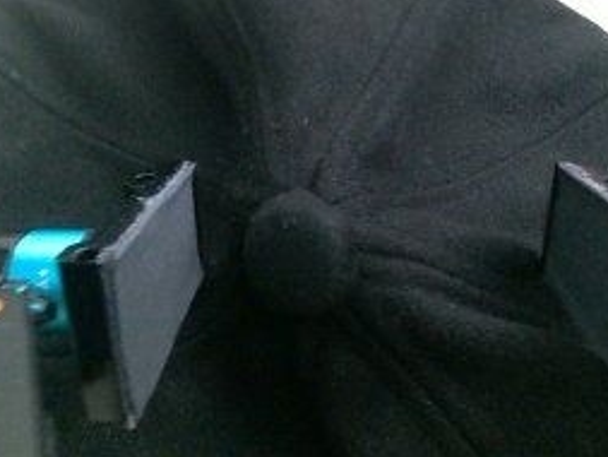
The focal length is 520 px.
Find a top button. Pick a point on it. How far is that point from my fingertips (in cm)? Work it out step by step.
Where the fingertips would meet: at (366, 205), depth ≈ 11.4 cm
Top button: at (294, 246), depth ≈ 8.1 cm
Forward = object depth - fingertip depth = 8.1 - 11.4 = -3.3 cm
Right of the fingertips ≈ -1.4 cm
Down from the fingertips ≈ 0.4 cm
Distance = √(forward² + right² + down²) = √((-3.3)² + (-1.4)² + 0.4²) = 3.6 cm
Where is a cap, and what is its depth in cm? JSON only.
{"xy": [318, 63], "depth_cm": 10.3}
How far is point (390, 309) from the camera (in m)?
0.082
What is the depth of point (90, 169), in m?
0.113
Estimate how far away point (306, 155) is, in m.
0.092
